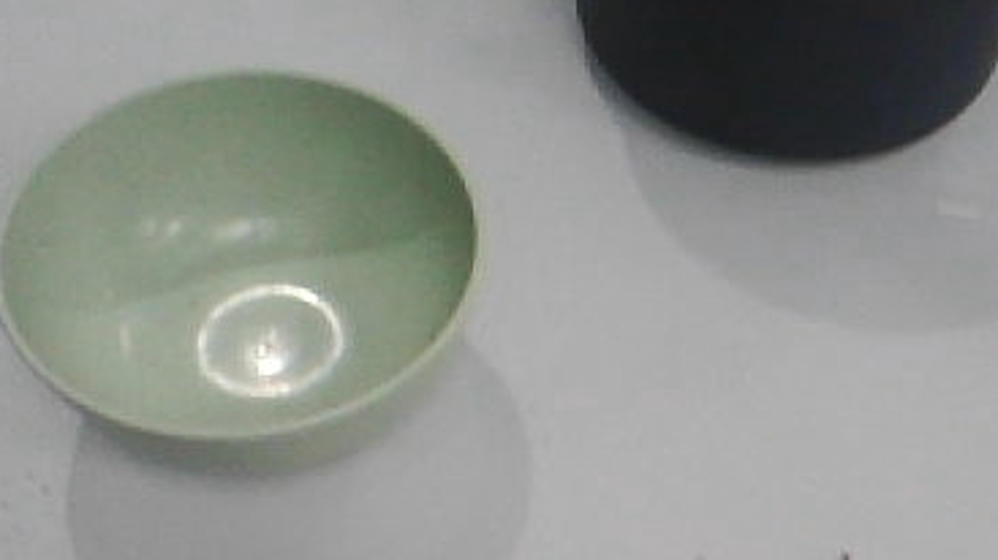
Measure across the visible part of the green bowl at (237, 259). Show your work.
Actual span: about 13.3 cm
Edge pixels: (2, 240), (474, 274)
Span in the image = sqrt((474 - 2)^2 + (274 - 240)^2) = 473 px
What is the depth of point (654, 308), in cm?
44.1
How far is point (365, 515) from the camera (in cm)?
39.8
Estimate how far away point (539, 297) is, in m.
0.44
